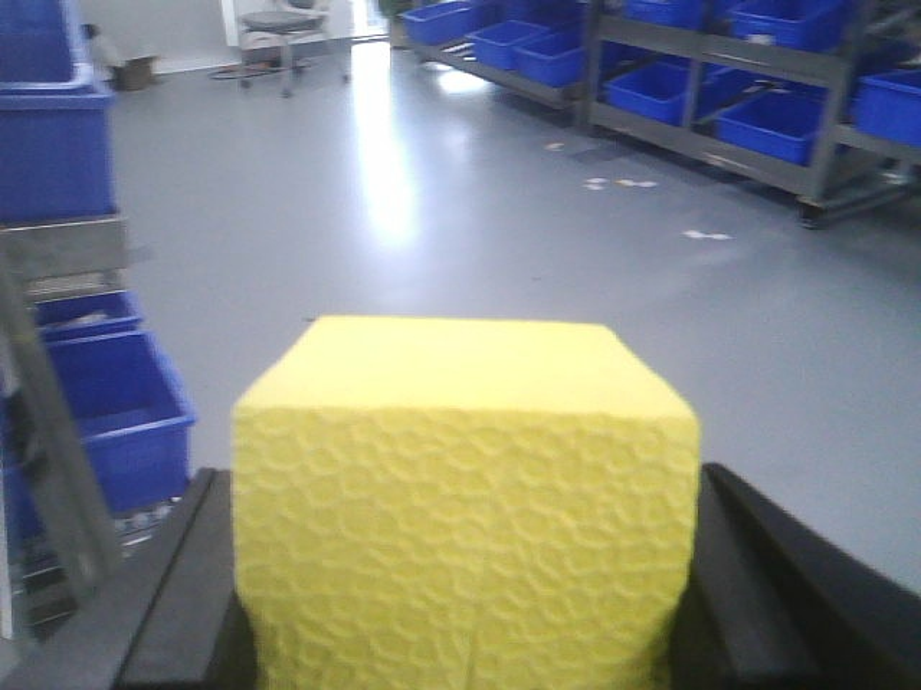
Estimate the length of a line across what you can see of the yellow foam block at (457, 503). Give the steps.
Actual size: about 5.2 cm
Edge pixels: (233, 503), (695, 503)
Size in the image = 695 - 233 = 462 px
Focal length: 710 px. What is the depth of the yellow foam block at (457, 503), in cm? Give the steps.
Depth = focal length * actual size / size in the image = 710 * 5.2 / 462 = 8.0 cm
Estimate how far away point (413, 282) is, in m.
2.34
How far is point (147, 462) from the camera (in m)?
1.13
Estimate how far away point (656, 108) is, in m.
3.06
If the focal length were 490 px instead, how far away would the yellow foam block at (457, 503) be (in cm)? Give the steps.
Depth = focal length * actual size / size in the image = 490 * 5.2 / 462 = 5.5 cm
